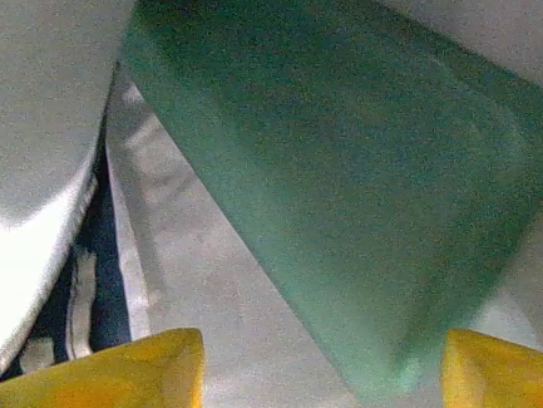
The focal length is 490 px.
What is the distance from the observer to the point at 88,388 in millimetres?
76

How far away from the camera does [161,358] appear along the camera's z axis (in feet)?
0.27

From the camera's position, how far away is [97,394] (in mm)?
76

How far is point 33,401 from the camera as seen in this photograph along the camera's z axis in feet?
0.23

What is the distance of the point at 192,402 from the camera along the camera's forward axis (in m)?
0.09

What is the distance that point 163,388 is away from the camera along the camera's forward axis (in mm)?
76

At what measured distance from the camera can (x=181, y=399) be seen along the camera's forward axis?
8.4 centimetres
